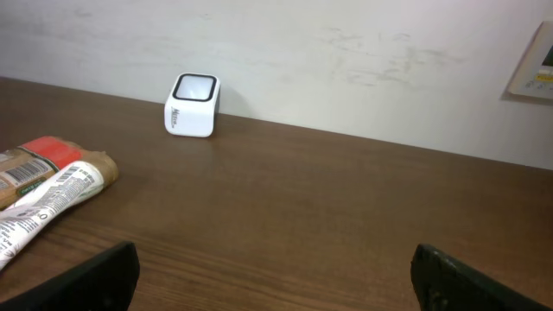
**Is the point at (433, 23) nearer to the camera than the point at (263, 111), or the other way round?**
The point at (433, 23)

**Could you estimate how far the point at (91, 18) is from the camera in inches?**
23.6 inches

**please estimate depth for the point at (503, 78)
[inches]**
20.6 inches

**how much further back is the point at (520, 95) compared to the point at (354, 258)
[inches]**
8.3 inches

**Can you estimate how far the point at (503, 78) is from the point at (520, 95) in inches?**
2.0 inches

